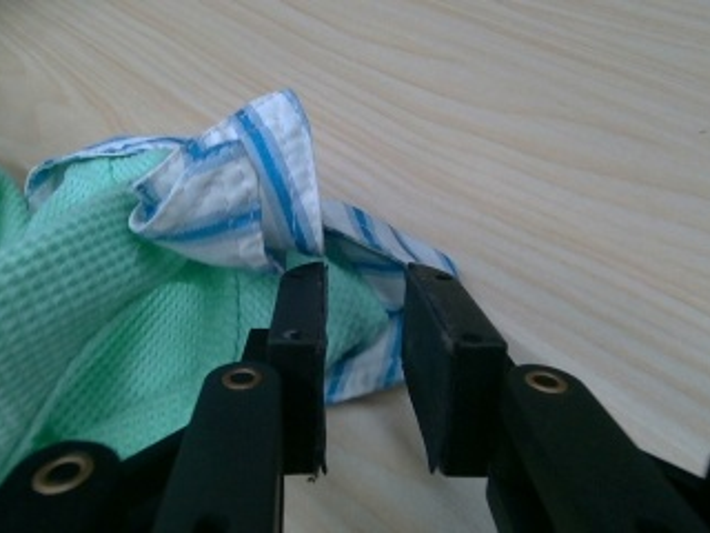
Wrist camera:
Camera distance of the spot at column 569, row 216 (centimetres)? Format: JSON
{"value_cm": 16.0}
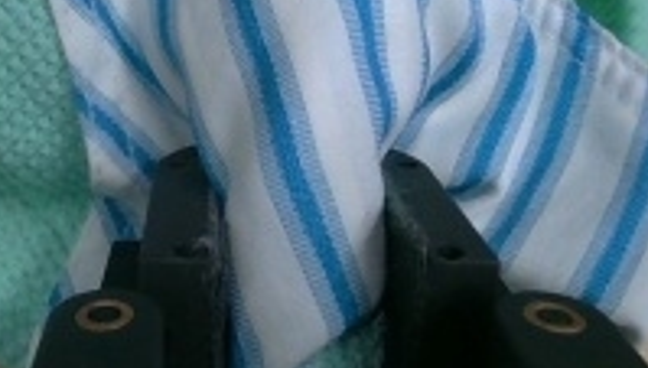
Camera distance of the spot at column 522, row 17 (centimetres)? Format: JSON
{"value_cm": 10.2}
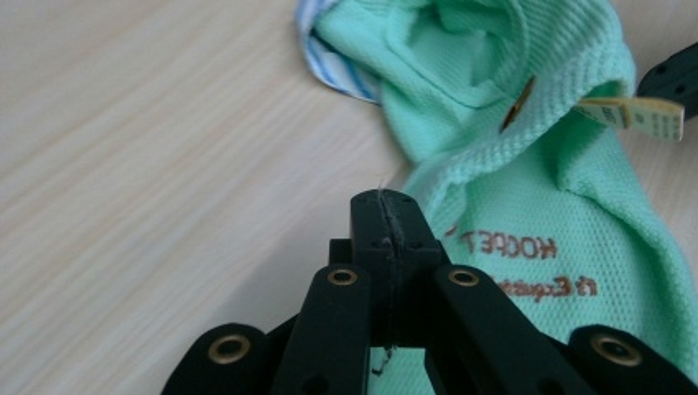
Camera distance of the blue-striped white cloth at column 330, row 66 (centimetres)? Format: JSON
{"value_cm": 18.1}
